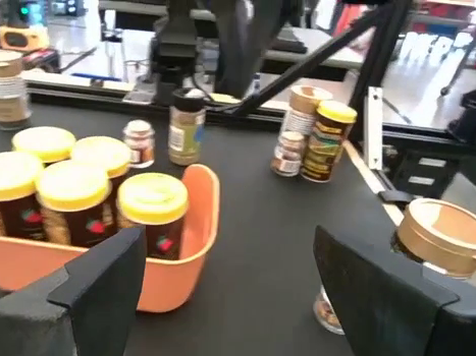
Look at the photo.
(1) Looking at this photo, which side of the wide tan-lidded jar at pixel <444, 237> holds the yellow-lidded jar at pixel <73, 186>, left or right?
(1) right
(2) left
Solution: (2) left
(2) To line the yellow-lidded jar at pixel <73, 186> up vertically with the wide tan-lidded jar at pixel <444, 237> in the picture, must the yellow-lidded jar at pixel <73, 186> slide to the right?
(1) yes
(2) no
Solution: (1) yes
